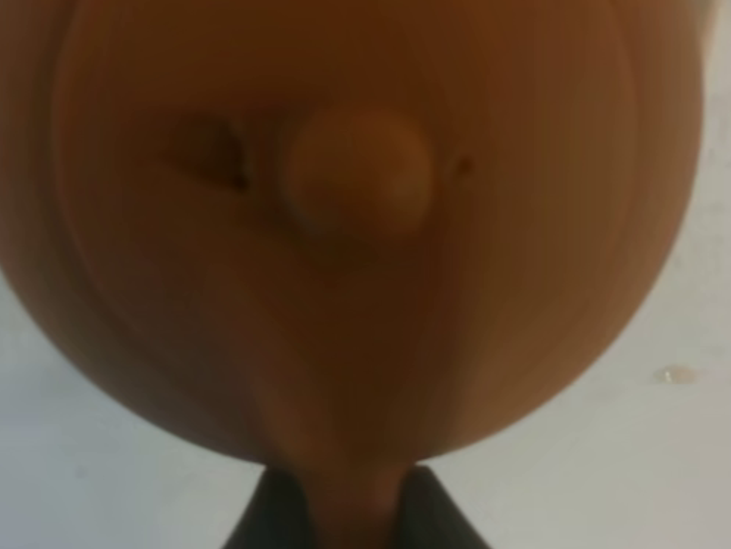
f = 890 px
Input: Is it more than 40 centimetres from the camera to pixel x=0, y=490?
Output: no
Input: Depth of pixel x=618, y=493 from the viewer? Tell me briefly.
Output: Roughly 21.5 centimetres from the viewpoint.
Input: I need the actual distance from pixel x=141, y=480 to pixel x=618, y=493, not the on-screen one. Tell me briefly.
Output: Just about 11.1 centimetres.
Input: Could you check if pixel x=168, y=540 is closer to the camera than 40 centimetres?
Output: yes
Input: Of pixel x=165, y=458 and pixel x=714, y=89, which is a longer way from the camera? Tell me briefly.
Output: My answer is pixel x=165, y=458.
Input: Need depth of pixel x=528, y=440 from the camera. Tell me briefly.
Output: About 20.6 centimetres from the camera.
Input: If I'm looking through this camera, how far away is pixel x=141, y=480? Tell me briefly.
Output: It's 20.4 centimetres away.
